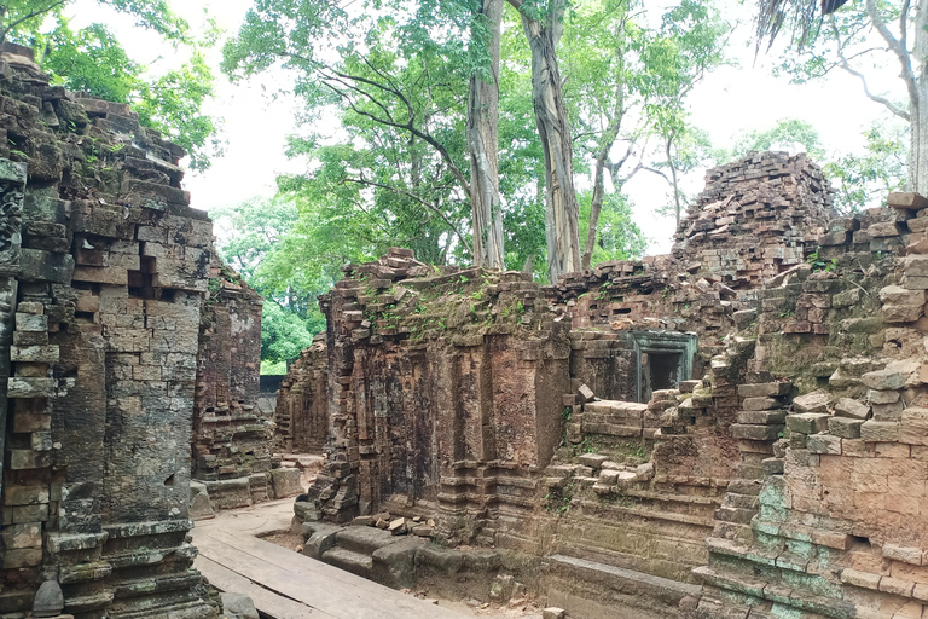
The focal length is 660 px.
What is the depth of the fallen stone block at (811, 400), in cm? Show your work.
Edges: (792, 400), (831, 400)
Actual span ≈ 32.4 cm
Span in the image = 831 - 792 = 39 px
Depth = focal length * actual span / span in the image = 660 * 32.4 / 39 = 548.3 cm
